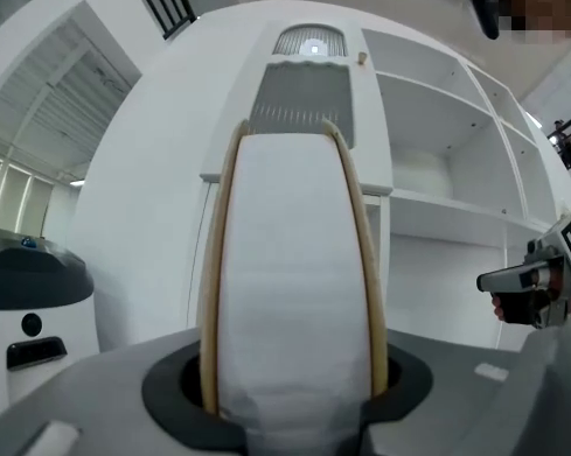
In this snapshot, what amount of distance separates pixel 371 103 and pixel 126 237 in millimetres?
849

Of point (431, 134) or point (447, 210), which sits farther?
point (431, 134)

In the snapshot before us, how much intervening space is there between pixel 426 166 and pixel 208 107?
0.851 m

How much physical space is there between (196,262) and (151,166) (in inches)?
24.35

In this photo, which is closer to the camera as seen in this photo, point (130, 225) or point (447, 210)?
point (447, 210)

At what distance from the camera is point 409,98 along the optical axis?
1.110 feet

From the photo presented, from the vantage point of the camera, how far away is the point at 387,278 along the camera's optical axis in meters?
0.218

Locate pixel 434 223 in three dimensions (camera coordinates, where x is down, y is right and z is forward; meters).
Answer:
(-0.015, 0.323, 0.314)

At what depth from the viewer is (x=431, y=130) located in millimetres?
407

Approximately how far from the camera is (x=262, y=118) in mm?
285

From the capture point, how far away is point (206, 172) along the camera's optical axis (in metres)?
0.260

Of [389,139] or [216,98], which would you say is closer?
[389,139]

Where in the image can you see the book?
[291,281]

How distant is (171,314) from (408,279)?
729 millimetres

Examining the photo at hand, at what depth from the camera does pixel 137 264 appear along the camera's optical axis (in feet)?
1.675

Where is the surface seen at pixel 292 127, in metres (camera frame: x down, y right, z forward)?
(-0.168, 0.011, 0.274)

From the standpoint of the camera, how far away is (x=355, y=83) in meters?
0.280

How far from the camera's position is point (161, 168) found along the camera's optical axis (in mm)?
582
